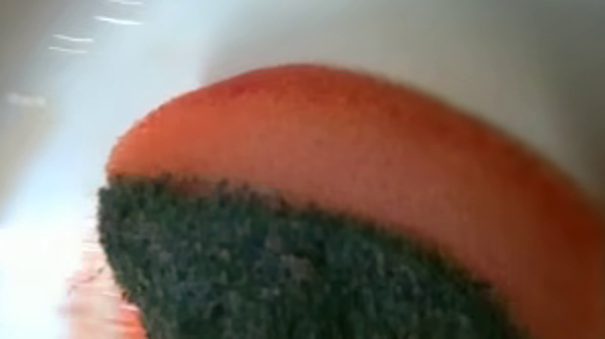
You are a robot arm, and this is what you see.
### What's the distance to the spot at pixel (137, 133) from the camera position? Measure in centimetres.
8.7 centimetres

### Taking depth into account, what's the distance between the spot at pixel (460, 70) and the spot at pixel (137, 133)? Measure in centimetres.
4.3 centimetres

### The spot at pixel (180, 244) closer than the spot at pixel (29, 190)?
yes

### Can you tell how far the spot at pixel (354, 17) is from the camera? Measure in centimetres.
8.7 centimetres

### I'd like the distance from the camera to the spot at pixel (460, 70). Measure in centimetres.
8.8 centimetres

